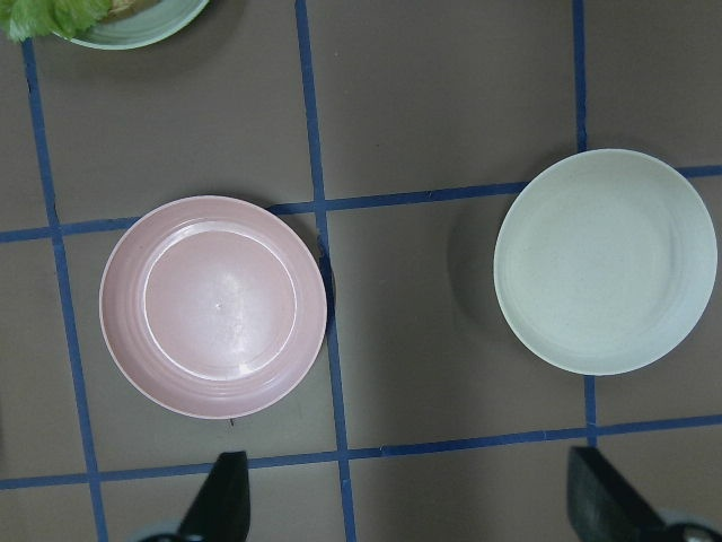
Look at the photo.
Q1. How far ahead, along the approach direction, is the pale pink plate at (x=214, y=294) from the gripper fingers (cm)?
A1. It's 33.0 cm.

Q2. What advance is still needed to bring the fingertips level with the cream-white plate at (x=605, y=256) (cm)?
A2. Around 32.8 cm to go.

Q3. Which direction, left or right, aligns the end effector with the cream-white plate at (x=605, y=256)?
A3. Right for the cream-white plate at (x=605, y=256).

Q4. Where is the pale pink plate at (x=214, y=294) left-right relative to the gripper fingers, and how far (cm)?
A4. Maybe 15.2 cm to the left.

